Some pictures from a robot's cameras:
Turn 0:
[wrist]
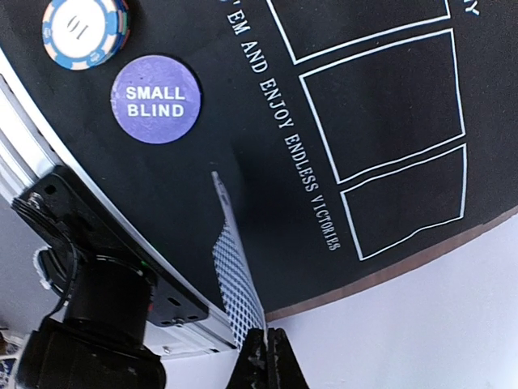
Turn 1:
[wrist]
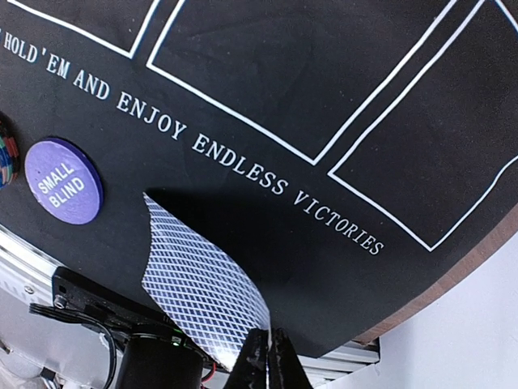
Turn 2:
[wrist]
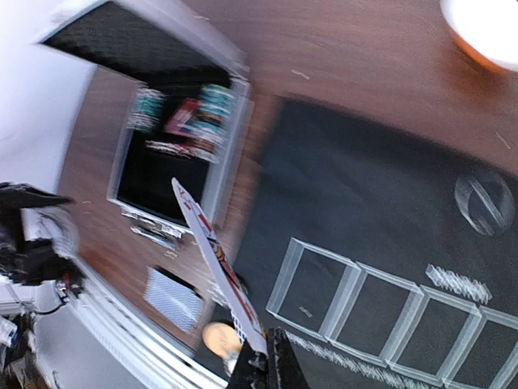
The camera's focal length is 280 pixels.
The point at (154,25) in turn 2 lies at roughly 23 centimeters from the camera.
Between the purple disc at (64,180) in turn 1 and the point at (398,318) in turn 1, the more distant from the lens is the point at (398,318) in turn 1.
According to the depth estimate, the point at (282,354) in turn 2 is 7 centimeters from the camera.
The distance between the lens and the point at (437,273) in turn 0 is 26 centimeters.
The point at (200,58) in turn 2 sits 32 centimeters from the camera.
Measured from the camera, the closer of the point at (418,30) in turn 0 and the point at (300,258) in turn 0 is the point at (418,30) in turn 0.
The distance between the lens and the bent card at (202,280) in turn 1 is 9 centimeters.
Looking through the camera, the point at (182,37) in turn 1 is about 8 centimeters away.
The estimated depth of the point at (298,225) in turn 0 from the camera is 19 centimeters.
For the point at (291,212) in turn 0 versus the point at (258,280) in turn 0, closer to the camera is the point at (291,212) in turn 0.
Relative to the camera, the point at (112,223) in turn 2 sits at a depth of 45 centimeters.
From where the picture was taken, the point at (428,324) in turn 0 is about 23 centimeters away.
